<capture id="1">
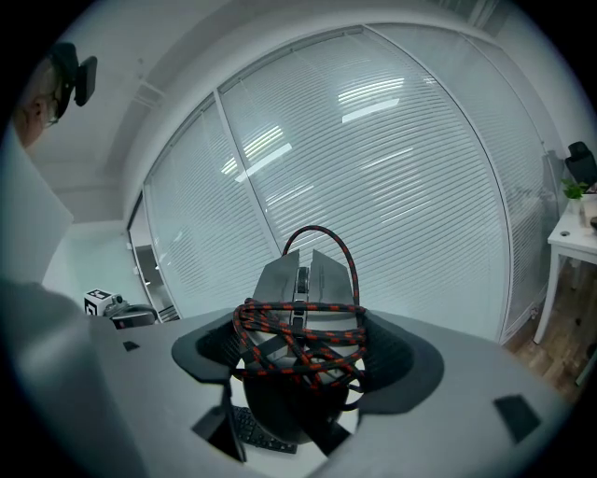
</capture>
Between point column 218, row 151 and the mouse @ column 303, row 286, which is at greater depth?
point column 218, row 151
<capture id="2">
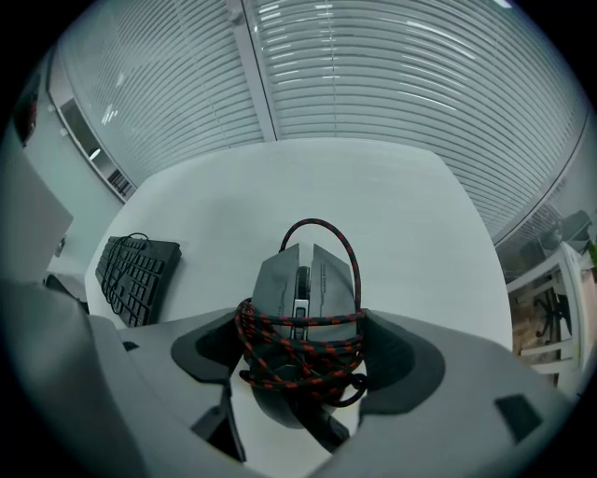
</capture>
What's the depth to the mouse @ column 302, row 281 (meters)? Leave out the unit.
0.107
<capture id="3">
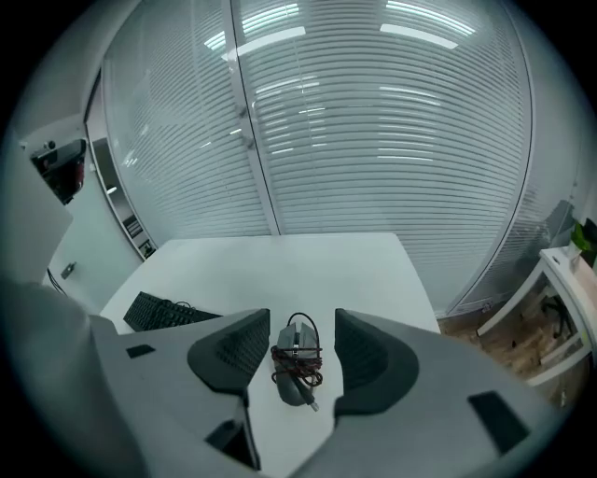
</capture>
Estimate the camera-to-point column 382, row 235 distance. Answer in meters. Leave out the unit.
0.417
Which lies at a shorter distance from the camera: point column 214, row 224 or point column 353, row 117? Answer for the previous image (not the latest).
point column 214, row 224
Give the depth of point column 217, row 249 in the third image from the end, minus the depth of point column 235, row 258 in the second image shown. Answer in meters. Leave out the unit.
0.550
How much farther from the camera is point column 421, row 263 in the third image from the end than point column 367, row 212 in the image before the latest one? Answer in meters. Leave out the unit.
0.304
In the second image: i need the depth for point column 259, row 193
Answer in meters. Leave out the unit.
0.209
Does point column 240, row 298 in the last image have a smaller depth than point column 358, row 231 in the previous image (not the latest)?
no
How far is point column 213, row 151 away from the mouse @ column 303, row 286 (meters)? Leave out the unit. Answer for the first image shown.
0.920
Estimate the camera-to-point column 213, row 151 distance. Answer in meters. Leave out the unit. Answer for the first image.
0.653
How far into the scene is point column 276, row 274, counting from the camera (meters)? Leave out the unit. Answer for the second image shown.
0.107
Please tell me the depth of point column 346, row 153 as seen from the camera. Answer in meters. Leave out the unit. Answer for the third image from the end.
0.490
